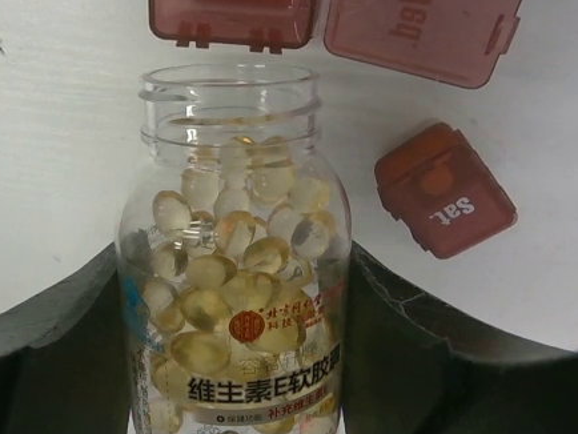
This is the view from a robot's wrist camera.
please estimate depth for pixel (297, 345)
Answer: 4.0 in.
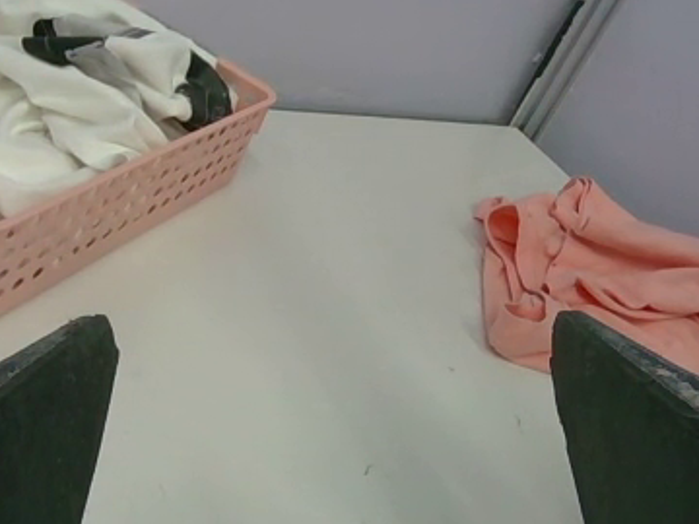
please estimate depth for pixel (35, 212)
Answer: 15.2 in.
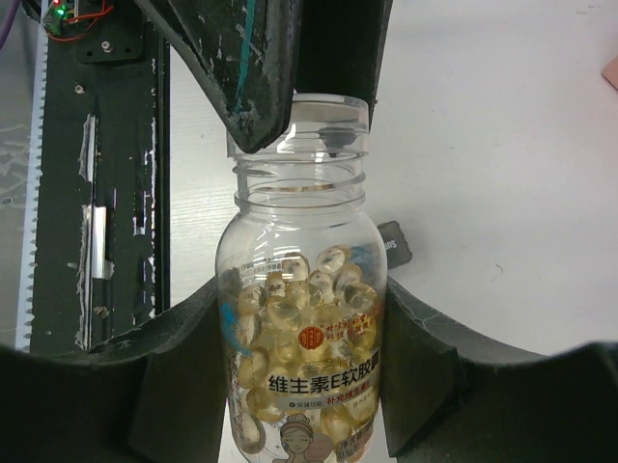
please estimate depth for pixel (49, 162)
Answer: 14.6 in.
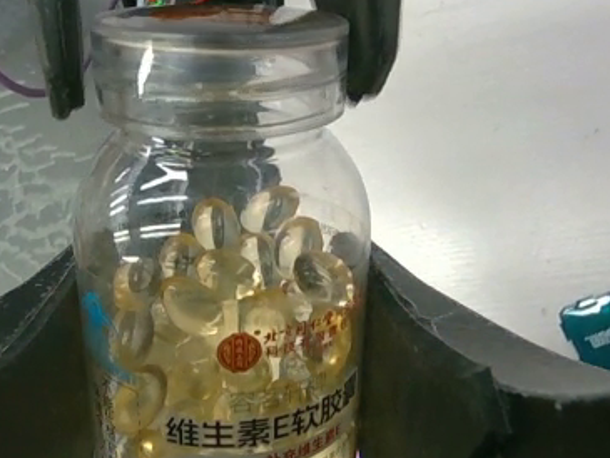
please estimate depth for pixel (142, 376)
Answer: 3.8 in.
